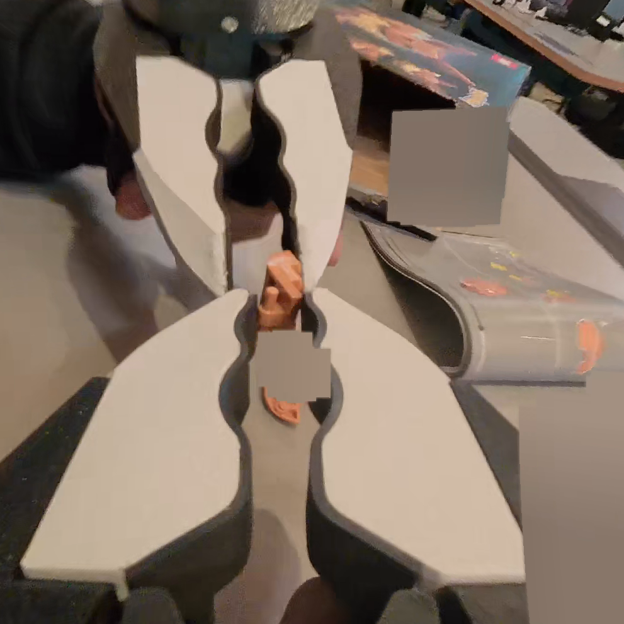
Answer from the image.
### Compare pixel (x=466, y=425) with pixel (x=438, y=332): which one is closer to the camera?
pixel (x=466, y=425)

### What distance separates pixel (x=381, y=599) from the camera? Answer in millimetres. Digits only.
69

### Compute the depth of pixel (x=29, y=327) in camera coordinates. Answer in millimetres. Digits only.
226

